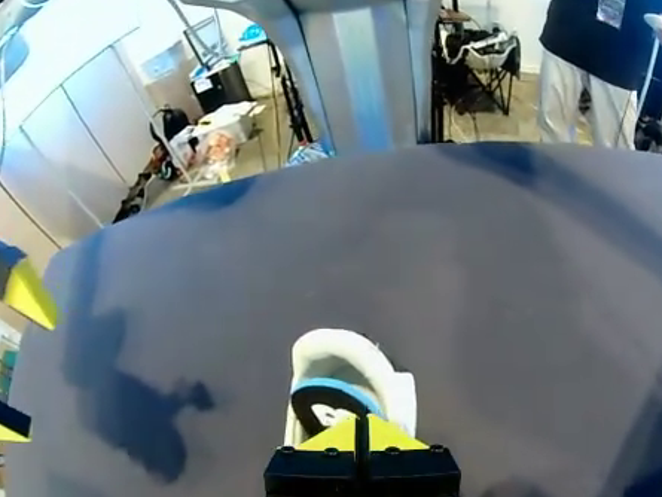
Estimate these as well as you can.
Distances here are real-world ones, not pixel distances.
Now find how far pixel (x=136, y=494) is from pixel (x=274, y=186). Answer in a sentence.
Answer:
My estimate is 46.4 centimetres.
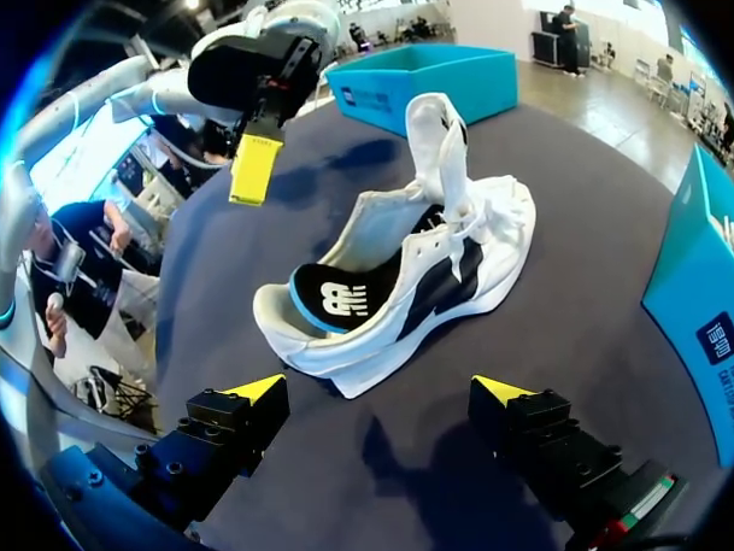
Now find how far pixel (x=269, y=287) is from pixel (x=534, y=375). Answer in a sentence.
Answer:
My estimate is 22.6 centimetres.
